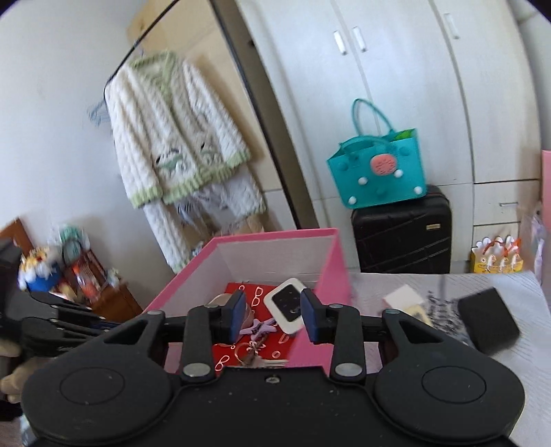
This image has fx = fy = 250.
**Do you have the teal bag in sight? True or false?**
true

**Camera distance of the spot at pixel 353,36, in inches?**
26.2

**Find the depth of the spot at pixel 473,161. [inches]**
28.3

